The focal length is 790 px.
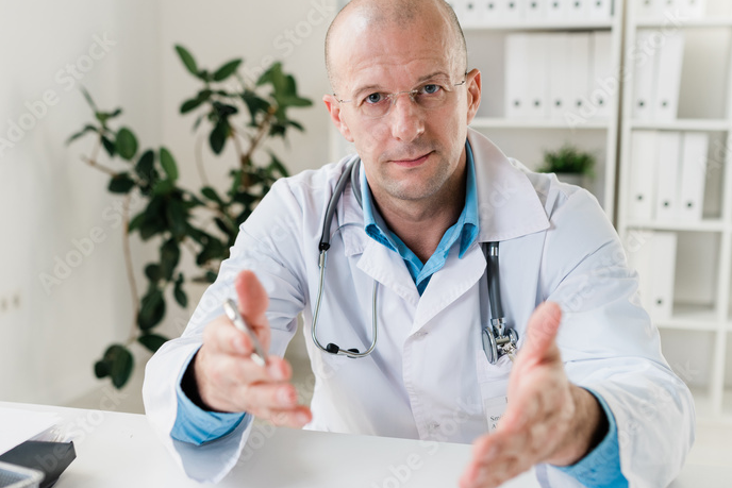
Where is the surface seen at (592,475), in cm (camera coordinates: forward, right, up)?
(87, 25, -26)

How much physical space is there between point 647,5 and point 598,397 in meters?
2.34

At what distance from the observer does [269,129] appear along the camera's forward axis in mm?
3098

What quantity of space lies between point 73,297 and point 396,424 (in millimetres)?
2030

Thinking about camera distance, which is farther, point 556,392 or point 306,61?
point 306,61

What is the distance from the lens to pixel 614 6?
2875 mm

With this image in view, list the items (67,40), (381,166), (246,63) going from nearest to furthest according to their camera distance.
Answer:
(381,166), (67,40), (246,63)

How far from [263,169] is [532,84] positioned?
3.45 ft

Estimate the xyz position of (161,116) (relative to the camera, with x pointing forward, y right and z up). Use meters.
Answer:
(3.59, -0.94, 0.58)

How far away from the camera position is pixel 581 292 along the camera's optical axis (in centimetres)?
124

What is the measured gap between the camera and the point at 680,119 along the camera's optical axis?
9.94ft

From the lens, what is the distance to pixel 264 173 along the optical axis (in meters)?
3.04

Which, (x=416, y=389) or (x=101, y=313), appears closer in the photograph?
(x=416, y=389)

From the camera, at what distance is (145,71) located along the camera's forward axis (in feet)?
11.4

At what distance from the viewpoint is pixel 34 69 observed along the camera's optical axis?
2.73 meters

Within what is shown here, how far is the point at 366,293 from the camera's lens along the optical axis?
4.56 ft

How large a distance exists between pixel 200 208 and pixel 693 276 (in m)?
2.15

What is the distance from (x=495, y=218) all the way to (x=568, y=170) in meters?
1.68

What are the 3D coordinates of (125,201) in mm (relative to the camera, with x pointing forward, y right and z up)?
(3296, -1020, 180)

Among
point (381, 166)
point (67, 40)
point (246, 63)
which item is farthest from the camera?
point (246, 63)

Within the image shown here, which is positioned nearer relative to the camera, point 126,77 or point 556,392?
point 556,392

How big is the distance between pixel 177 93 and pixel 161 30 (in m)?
0.29

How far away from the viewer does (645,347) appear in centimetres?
112
